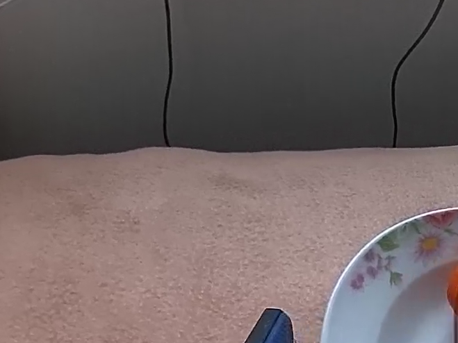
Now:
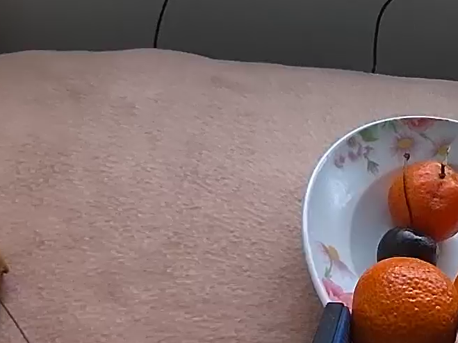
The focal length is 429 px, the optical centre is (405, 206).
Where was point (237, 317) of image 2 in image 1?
out of view
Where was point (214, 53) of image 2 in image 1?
[226, 133]
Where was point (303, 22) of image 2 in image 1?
[314, 93]
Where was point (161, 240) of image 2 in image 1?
out of view
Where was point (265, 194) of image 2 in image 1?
hidden
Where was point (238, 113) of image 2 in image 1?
[248, 219]
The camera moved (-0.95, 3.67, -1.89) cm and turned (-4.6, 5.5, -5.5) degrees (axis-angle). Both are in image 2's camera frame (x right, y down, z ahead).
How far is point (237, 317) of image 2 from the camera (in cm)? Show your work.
Same point in image 1: out of view, so can't triangulate
Depth by eye ≈ 16.4 cm
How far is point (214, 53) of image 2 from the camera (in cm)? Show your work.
Same point in image 1: (226, 133)
Lens distortion: too large to triangulate
Depth by eye ≈ 39.6 cm
